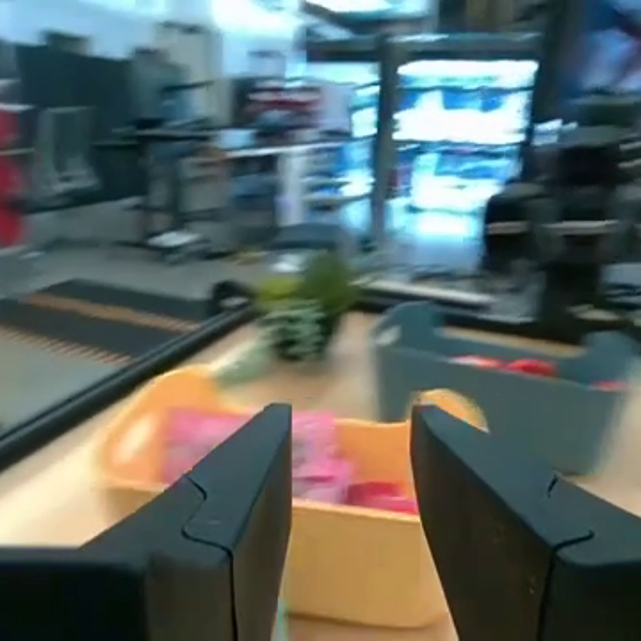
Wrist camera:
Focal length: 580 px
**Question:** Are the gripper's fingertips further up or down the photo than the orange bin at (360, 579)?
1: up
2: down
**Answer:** 1

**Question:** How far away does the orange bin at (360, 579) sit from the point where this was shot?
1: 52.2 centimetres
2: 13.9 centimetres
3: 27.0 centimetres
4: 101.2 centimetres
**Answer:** 3

